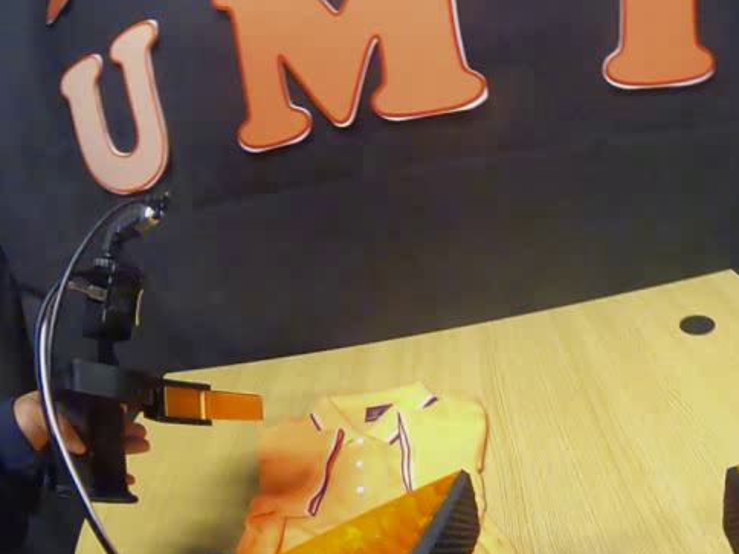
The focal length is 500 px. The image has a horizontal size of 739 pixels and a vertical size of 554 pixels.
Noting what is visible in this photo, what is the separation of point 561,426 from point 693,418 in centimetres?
16.0

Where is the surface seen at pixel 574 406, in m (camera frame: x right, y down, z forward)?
(0.244, 0.187, 0.552)

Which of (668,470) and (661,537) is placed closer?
(661,537)

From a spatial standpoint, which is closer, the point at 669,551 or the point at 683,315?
the point at 669,551

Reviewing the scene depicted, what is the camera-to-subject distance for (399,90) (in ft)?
2.102

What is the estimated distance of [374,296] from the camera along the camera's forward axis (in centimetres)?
82.6

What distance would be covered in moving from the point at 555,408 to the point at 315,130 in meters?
0.544

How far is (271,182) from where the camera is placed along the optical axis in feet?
2.466

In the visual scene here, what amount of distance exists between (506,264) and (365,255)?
0.740ft

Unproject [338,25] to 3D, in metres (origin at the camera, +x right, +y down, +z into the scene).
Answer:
(-0.080, -0.382, 0.606)

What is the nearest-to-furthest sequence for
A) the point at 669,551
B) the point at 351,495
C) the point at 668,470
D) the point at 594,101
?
the point at 669,551 < the point at 668,470 < the point at 351,495 < the point at 594,101

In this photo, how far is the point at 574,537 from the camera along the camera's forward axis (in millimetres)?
380

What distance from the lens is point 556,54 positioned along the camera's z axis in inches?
22.31

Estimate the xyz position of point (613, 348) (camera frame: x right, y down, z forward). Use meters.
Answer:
(0.342, 0.121, 0.633)

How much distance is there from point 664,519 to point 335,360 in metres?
0.603

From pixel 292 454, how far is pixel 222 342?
37.2cm

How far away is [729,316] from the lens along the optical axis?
0.592 meters

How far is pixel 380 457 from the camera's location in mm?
578

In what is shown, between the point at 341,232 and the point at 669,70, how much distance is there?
0.562 metres

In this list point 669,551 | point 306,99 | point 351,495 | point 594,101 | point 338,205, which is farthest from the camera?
point 338,205

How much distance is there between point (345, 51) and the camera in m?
0.625

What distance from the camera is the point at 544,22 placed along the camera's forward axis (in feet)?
1.792
